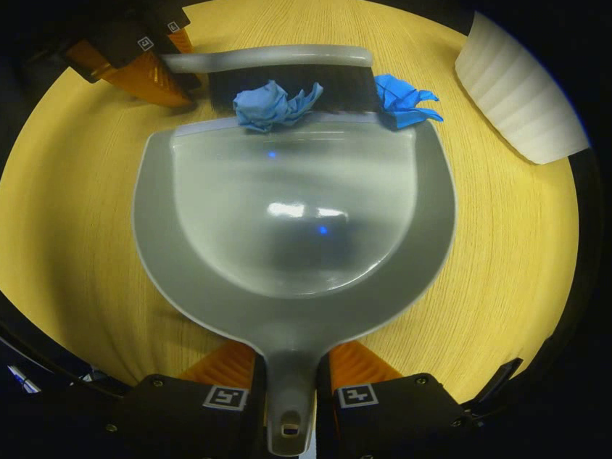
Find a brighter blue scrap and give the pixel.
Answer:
[407, 101]

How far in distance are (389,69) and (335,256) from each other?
0.613ft

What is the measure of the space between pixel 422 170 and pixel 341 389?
14.5 centimetres

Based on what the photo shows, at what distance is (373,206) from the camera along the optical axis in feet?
0.465

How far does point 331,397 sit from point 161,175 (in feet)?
0.565

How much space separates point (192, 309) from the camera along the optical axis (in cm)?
10.4

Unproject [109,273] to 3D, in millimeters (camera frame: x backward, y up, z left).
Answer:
(-136, -41, 160)

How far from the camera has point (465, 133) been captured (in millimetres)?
145

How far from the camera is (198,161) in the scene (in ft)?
0.467

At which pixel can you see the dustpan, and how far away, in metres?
[298, 253], 0.142 metres

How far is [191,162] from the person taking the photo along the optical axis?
0.467ft

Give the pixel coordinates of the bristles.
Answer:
[298, 83]

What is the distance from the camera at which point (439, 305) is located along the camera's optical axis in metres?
0.135

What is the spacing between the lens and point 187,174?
0.143 m

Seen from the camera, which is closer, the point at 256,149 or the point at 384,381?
the point at 384,381

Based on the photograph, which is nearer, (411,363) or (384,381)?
(384,381)

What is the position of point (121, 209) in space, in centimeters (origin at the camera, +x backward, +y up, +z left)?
(-14.0, 1.8, 14.5)

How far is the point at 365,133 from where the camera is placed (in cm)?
13.9

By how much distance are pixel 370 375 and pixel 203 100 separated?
0.228m

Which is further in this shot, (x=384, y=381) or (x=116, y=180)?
(x=116, y=180)
